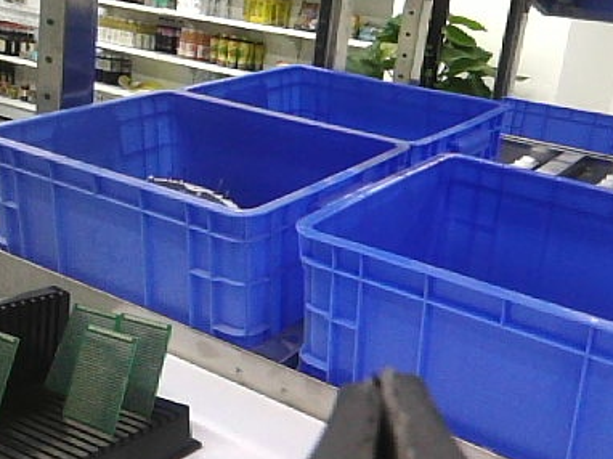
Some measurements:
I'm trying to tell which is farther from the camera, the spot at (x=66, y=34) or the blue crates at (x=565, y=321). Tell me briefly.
The spot at (x=66, y=34) is farther.
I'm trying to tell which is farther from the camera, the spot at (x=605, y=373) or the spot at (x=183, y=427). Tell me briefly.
The spot at (x=183, y=427) is farther.
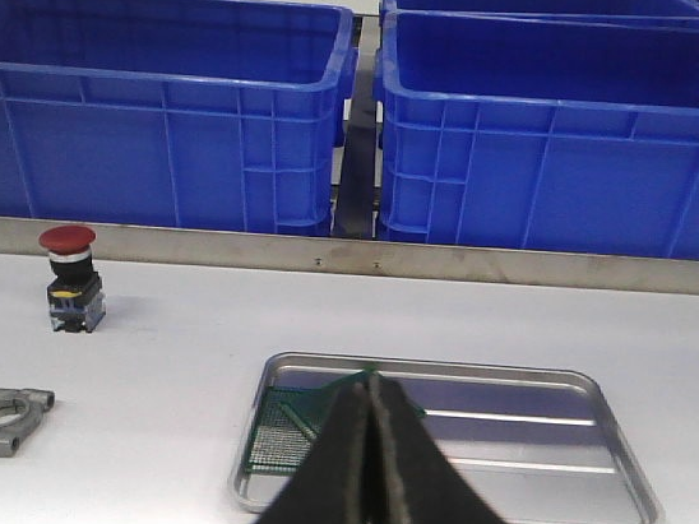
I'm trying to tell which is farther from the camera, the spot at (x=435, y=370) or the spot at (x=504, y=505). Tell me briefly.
The spot at (x=435, y=370) is farther.
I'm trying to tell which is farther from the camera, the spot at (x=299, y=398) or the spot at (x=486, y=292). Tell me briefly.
The spot at (x=486, y=292) is farther.
